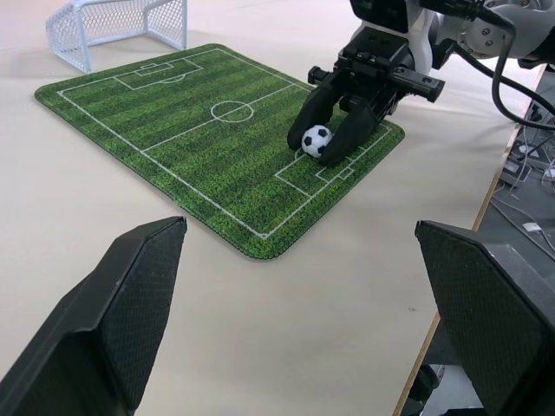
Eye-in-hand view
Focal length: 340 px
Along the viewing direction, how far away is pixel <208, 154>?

0.23 metres

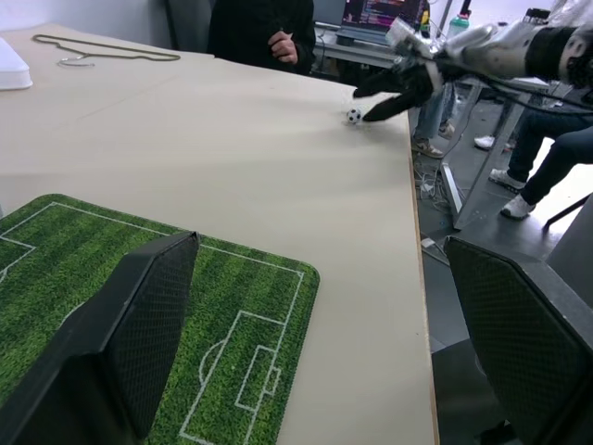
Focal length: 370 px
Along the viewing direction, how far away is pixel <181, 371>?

0.19 metres

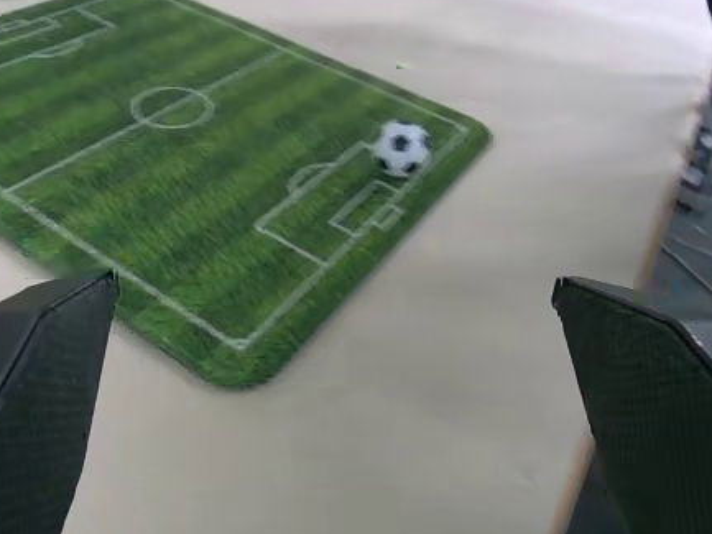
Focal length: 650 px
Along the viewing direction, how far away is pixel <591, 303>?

0.09 metres

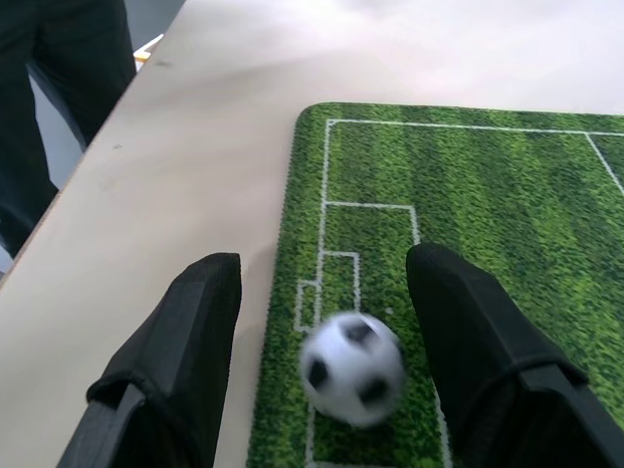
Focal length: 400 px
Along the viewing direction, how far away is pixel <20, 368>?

0.10 metres

